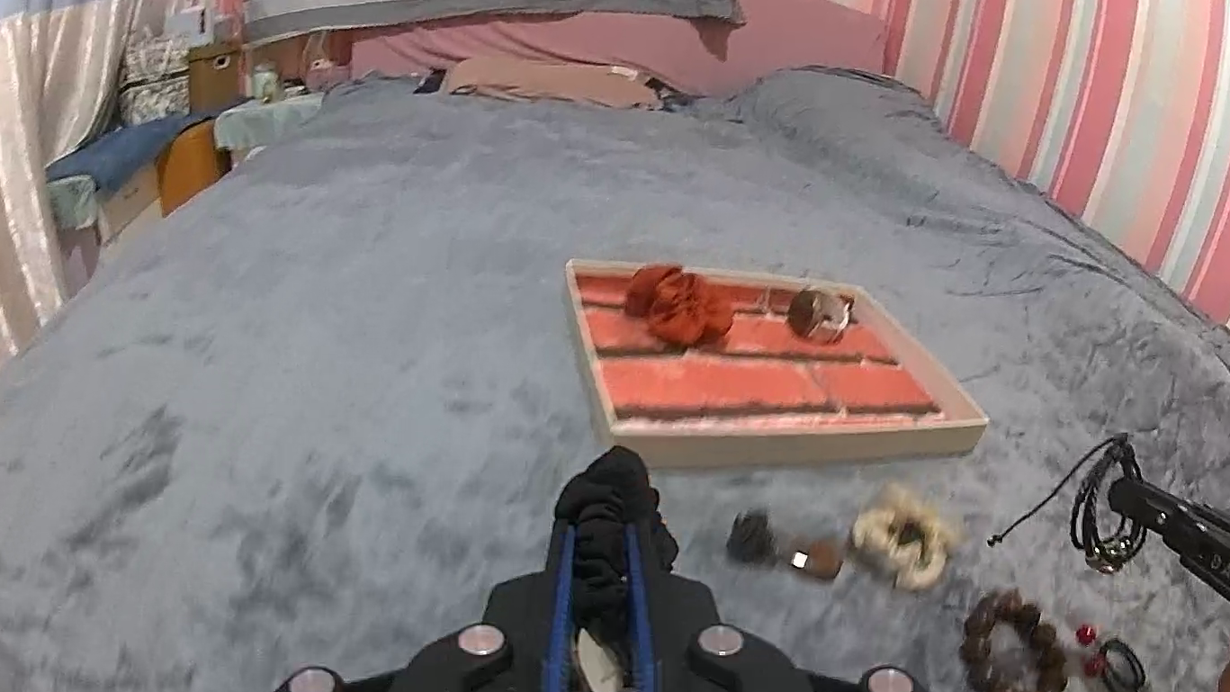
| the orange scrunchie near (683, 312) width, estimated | 9.0 cm |
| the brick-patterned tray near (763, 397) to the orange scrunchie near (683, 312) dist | 10.3 cm |
